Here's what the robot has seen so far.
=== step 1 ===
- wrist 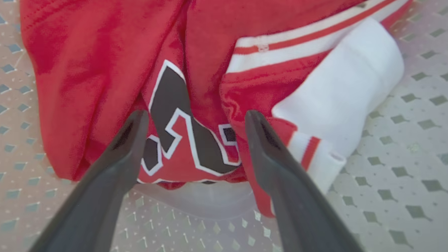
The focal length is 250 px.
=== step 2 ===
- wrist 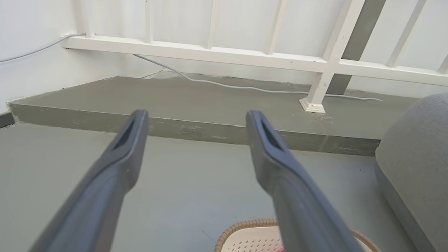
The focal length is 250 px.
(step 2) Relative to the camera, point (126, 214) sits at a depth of 568 mm.
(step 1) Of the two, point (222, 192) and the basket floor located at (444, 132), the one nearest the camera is the basket floor located at (444, 132).
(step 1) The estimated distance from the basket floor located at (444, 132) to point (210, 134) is 103 mm.
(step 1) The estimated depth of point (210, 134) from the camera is 135 mm.
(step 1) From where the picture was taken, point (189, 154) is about 137 mm away.
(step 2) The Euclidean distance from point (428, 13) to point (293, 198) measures 1280 mm.
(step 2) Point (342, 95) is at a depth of 1093 mm.
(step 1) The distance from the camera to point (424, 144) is 120 mm.
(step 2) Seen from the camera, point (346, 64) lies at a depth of 821 mm.
